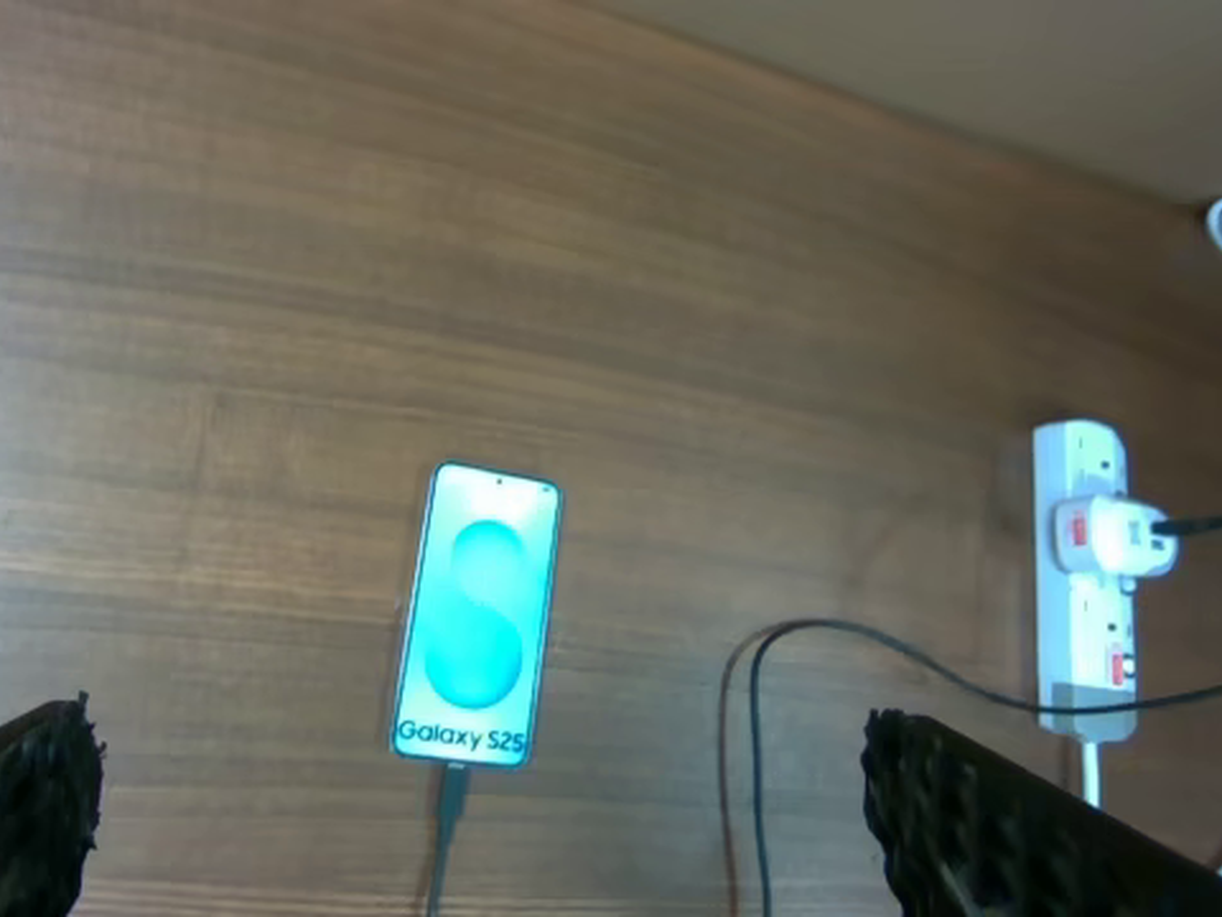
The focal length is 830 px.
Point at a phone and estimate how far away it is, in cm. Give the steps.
Pixel: (487, 548)
Endpoints: (460, 759), (495, 471)
Size in the image = √((495 - 460)² + (759 - 471)²) = 290 px
Real size ≈ 14.5 cm
Distance = focal length · real size / size in the image = 830 · 14.5 / 290 = 41.5 cm
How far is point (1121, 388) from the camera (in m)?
0.609
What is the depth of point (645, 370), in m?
0.484
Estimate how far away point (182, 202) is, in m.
0.419
